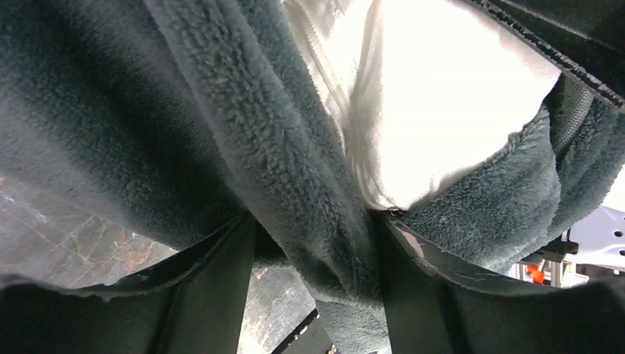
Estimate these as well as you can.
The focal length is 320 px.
### Where does the white pillow at pixel (442, 96) sit laterally compared with the fingertips in inches? Use signs: + is right.
2.2

### By how much should the gripper move forward to bring its tips level with the white pillow at pixel (442, 96) in inches?
1.3

